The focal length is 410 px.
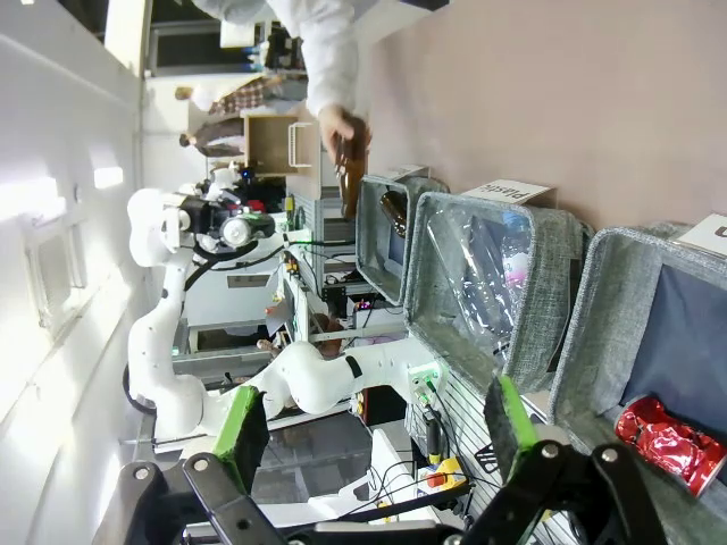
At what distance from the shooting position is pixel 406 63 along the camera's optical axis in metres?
0.797

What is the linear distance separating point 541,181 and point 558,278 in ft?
0.510

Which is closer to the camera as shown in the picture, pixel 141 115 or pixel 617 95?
pixel 617 95

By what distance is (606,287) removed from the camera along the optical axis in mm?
352

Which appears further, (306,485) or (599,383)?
(306,485)

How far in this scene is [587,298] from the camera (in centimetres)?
34.0

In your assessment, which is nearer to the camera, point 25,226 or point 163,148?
point 25,226

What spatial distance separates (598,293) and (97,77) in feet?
15.257

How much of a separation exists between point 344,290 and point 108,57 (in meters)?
3.895

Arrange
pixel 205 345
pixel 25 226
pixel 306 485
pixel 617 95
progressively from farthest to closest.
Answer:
pixel 205 345 > pixel 306 485 > pixel 25 226 > pixel 617 95

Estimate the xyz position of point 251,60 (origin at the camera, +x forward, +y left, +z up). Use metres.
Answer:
(4.903, 1.522, 2.968)

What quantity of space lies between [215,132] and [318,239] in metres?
3.092

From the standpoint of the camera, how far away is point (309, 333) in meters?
2.441

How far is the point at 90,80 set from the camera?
10.034 feet

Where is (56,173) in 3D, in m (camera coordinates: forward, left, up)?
(2.438, 2.335, 0.811)

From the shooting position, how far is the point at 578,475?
88 millimetres

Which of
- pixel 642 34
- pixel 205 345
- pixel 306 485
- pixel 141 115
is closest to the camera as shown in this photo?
pixel 642 34

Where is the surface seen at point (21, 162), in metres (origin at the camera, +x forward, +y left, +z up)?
(1.893, 2.186, 0.746)

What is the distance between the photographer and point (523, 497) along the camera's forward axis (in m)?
0.079

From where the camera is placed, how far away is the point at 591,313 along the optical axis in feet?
1.164

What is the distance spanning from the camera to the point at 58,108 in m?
2.428

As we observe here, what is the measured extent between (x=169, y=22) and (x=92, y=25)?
1.326 meters

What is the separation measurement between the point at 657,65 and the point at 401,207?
1.913 feet
